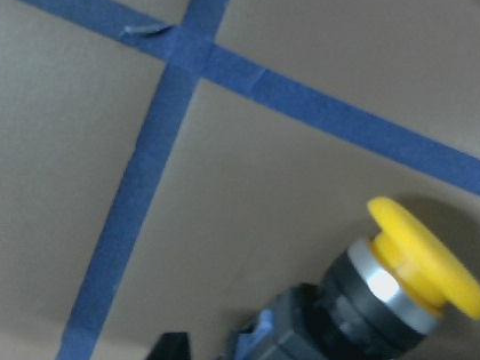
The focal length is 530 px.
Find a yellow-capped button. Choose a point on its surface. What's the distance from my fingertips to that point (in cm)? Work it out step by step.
Where the fingertips would meet: at (336, 341), depth ≈ 16.0 cm
Yellow-capped button: at (408, 249), depth ≈ 12.6 cm
Forward = object depth − fingertip depth = 12.6 − 16.0 = -3.4 cm
Right of the fingertips ≈ 1.4 cm
Down from the fingertips ≈ -3.4 cm
Total distance = √(forward² + right² + down²) = √((-3.4)² + 1.4² + (-3.4)²) = 5.0 cm
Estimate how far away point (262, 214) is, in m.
0.156
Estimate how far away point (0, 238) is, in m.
0.155
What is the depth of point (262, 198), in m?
0.156
